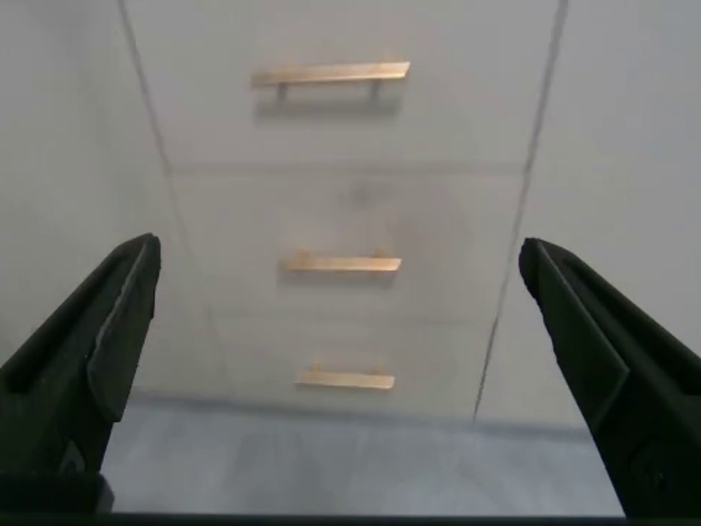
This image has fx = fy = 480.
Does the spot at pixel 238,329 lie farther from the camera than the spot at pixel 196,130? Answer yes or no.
Yes
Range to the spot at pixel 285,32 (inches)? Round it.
18 inches
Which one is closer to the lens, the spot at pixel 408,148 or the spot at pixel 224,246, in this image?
The spot at pixel 408,148
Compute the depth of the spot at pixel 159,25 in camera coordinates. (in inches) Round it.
18 inches
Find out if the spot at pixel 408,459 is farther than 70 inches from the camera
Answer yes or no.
No
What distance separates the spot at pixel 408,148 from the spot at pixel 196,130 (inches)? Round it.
9 inches
